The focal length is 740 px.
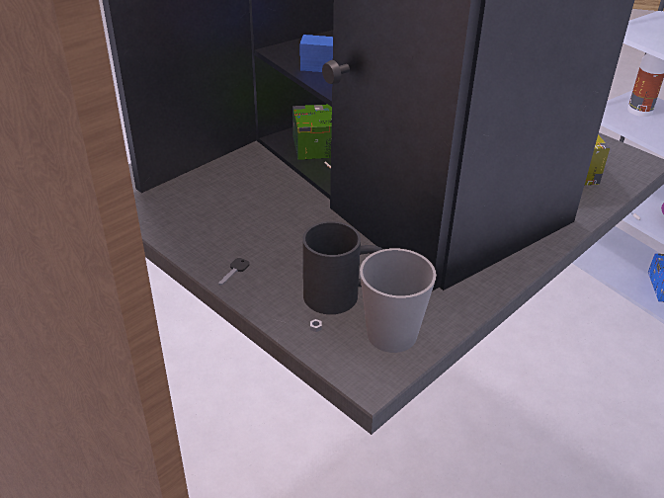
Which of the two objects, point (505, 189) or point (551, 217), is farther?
point (551, 217)

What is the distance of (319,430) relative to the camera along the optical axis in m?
1.762

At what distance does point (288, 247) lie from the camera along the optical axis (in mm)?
968

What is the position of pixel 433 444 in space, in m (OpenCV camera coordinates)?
(0.239, 0.460, 1.733)

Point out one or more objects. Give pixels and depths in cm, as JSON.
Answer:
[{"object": "mug", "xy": [332, 273], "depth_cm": 83.0}, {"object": "key", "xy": [235, 268], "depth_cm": 92.9}, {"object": "cup", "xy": [395, 312], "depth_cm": 77.3}]

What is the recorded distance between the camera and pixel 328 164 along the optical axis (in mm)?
1108

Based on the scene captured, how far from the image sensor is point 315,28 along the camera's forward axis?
112.4 centimetres

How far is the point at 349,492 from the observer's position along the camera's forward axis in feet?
5.351

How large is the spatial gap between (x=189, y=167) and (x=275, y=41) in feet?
0.734

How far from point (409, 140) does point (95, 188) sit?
51.4cm

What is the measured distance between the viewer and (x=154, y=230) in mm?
992

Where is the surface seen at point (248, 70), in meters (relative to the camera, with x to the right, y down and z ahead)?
(-0.122, -0.262, 1.095)

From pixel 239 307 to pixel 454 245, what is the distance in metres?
0.263

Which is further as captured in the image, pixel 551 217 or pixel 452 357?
pixel 551 217

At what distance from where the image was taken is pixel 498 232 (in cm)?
91.4

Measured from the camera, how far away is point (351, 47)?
857 mm

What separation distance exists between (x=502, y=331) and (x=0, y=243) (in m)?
1.669

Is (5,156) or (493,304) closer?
(5,156)
